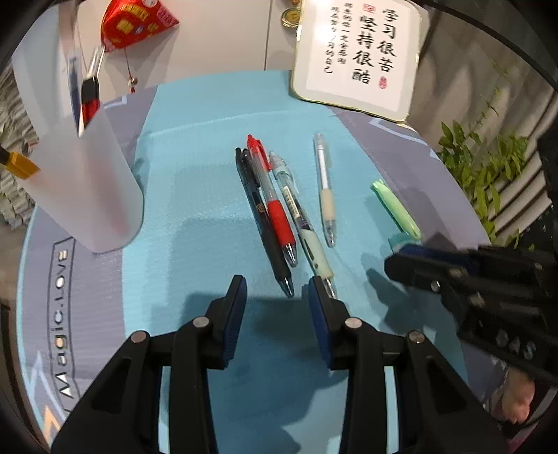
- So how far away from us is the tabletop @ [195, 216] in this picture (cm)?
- ~15.7 cm.
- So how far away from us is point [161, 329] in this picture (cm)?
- ~11.2 cm.
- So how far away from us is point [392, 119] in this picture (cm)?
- ~27.3 cm.
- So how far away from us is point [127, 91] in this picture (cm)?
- ~39.9 cm.
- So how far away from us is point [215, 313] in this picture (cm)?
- ~8.5 cm.
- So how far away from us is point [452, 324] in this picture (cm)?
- ~12.8 cm.
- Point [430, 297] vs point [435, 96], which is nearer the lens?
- Point [430, 297].
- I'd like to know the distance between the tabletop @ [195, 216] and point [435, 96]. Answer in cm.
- ~91.4 cm.
